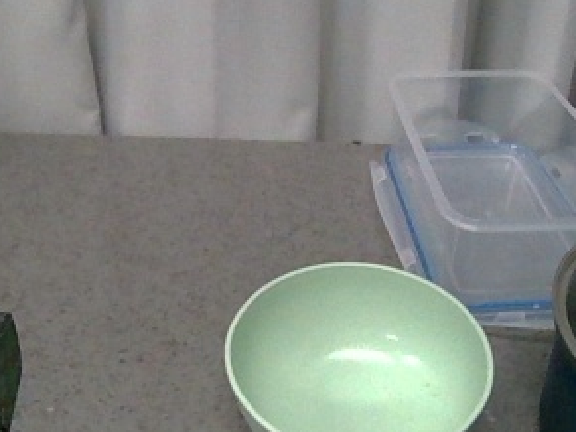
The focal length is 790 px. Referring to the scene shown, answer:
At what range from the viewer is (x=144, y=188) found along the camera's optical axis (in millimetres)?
619

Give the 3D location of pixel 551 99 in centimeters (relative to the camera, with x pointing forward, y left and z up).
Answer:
(62.3, -20.9, 9.3)

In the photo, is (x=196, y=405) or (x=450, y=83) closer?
(x=196, y=405)

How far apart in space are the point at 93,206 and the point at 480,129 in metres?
0.325

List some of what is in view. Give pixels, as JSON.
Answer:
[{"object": "clear plastic container", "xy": [507, 174]}]

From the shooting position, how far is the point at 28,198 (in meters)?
0.609

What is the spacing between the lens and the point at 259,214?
0.593 meters

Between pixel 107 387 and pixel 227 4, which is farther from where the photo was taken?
pixel 227 4

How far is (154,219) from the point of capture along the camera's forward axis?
1.927ft

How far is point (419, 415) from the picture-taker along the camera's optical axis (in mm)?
427

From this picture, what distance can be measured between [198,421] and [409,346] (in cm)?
12.4

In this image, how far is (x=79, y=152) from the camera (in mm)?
664

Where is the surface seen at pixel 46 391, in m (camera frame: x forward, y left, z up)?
(0.450, 0.137, -0.099)

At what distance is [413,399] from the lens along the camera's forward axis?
17.20 inches

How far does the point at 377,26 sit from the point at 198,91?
0.522 feet

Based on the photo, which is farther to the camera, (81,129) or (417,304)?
(81,129)

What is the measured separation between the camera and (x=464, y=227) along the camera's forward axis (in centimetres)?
44.7

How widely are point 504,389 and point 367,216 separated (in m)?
0.179
